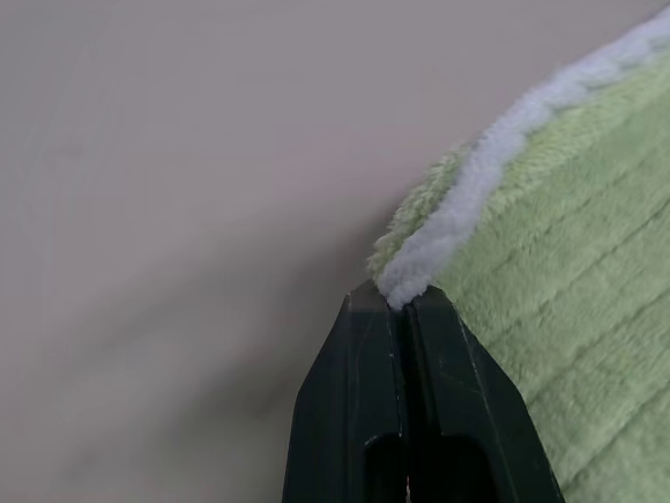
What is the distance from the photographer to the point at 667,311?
91mm

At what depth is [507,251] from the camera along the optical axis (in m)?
0.096

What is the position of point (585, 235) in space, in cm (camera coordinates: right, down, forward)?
(5.5, -0.4, 9.9)

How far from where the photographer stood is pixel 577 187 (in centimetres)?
10.2

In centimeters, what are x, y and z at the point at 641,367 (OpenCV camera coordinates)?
(5.9, 2.2, 8.5)

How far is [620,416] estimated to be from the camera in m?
0.080

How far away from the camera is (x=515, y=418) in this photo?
6.1 cm

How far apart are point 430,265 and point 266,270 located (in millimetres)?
68

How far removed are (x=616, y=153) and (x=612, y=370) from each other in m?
0.052

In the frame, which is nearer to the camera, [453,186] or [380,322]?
[380,322]

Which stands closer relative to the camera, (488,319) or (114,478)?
(488,319)

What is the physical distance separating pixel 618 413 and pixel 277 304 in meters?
0.085

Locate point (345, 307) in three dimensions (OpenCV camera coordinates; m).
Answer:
(0.002, 0.009, 0.077)

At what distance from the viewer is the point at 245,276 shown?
0.456 feet

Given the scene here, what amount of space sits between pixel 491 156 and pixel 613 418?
2.23 inches

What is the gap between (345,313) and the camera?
0.076m

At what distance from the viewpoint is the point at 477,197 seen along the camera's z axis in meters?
0.096

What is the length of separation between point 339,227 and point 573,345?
70 millimetres

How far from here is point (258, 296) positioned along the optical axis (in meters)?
0.134

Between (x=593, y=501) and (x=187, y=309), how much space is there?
110mm
